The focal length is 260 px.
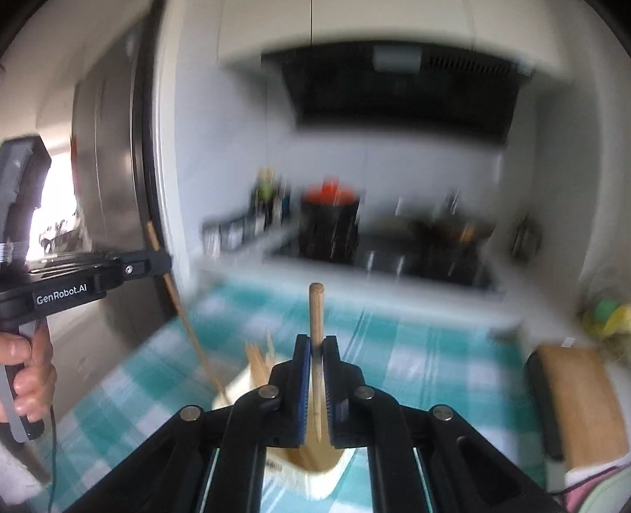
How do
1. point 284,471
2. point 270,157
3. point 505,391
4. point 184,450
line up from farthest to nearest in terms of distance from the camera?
1. point 270,157
2. point 505,391
3. point 284,471
4. point 184,450

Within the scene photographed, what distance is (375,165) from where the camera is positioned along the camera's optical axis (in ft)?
3.366

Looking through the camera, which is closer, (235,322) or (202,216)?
(235,322)

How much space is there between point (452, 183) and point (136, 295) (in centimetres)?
149.4

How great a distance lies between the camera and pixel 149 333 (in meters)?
1.051

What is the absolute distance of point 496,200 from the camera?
0.866 metres

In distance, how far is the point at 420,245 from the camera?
89.9 centimetres

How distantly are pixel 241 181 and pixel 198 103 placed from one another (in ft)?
1.314

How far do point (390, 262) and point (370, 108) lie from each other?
0.587 meters

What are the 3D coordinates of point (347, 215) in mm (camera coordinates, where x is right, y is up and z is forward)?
(108, 139, 853)

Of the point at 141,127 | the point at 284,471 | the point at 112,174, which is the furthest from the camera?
the point at 112,174

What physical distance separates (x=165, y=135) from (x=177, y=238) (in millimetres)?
338

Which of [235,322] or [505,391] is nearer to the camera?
[505,391]

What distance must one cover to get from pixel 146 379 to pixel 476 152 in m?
1.303

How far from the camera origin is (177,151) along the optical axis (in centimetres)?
66.8

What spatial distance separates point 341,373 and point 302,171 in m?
1.152

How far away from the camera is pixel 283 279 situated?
681mm

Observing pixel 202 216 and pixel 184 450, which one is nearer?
pixel 184 450

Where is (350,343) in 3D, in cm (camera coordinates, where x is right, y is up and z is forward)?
(7.6, -18.5, 52.1)

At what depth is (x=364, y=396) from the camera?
74 mm

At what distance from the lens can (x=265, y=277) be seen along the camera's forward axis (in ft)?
2.282

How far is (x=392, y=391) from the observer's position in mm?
395

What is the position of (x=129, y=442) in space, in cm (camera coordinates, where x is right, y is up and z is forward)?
(-31.4, -30.3, 24.8)
